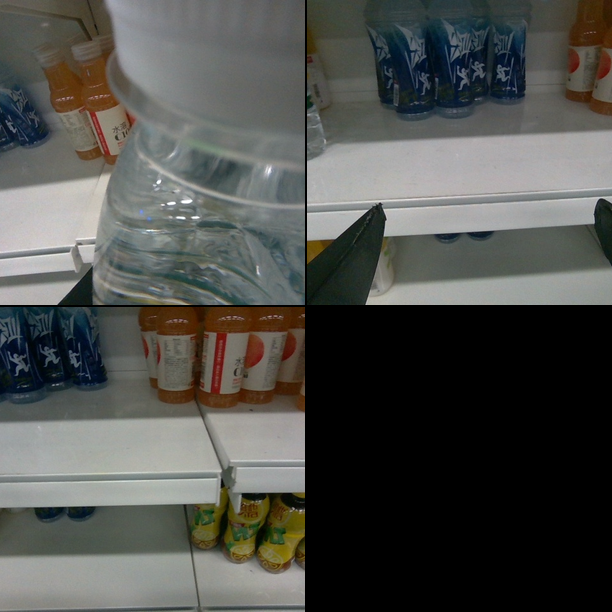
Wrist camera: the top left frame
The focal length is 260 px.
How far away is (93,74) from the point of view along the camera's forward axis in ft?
1.261

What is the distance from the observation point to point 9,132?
588 millimetres

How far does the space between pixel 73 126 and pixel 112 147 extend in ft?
0.278

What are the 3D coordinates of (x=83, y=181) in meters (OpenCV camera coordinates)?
(-0.120, 0.051, 0.451)

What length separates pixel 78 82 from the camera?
438 millimetres

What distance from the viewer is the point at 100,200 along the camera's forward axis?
0.391m

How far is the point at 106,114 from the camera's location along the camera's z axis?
1.316ft

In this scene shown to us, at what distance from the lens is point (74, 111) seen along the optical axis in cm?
44.1

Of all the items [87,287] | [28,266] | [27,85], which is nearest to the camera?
[87,287]

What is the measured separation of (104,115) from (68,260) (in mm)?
215

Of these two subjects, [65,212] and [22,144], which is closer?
[65,212]

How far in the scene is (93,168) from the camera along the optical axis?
0.478 metres

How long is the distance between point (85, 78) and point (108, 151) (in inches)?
4.90

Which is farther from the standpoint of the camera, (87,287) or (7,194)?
(7,194)

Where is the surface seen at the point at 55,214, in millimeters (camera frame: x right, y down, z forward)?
(-150, 97, 400)

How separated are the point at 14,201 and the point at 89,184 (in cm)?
13.7

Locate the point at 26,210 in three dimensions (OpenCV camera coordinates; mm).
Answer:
(-206, 96, 424)

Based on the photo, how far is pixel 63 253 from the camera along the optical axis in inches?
13.48

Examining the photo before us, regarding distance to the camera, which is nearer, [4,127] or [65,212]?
[65,212]

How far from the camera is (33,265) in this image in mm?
354

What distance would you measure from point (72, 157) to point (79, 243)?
22.6 cm

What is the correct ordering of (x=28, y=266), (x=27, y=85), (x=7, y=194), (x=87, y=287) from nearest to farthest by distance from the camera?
1. (x=87, y=287)
2. (x=28, y=266)
3. (x=7, y=194)
4. (x=27, y=85)

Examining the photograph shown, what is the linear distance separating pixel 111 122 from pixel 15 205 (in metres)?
0.219
